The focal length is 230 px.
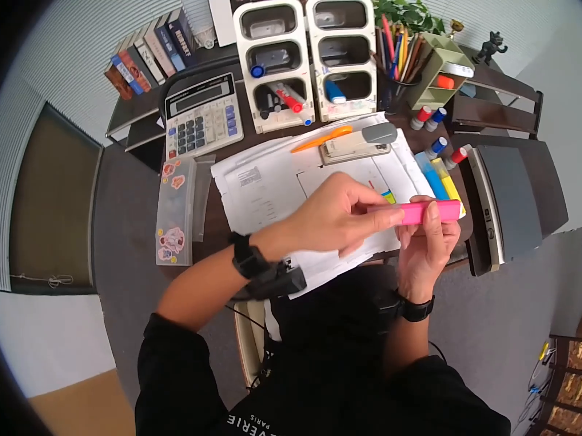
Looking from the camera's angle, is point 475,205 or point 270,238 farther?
point 475,205

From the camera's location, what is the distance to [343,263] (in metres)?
0.320

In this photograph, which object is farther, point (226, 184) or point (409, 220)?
point (226, 184)

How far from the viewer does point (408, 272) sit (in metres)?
0.256

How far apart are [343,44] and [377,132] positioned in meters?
0.220

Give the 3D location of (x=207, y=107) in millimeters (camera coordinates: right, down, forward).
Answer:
(-168, -213, 380)

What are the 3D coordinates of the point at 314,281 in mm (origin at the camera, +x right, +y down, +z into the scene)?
(34, 95, 325)

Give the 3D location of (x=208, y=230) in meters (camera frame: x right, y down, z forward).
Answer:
(-0.136, 0.020, 0.351)

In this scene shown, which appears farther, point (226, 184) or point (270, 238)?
point (226, 184)

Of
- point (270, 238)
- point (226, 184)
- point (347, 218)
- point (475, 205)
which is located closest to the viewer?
point (347, 218)

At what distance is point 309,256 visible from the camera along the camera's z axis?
0.318 metres

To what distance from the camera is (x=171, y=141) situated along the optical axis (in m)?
0.376

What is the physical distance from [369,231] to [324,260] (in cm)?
12.3

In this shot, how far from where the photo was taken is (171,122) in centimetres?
38.6

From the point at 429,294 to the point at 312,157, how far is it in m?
0.277

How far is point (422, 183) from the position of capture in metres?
0.341

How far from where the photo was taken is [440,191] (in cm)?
33.1

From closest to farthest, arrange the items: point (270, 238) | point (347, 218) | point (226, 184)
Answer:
point (347, 218)
point (270, 238)
point (226, 184)

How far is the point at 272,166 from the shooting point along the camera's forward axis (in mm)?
357

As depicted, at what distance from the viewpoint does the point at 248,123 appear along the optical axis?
0.387m

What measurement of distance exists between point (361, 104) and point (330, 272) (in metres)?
0.288

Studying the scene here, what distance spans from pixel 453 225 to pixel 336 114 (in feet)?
0.865

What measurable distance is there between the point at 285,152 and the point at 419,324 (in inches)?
13.79
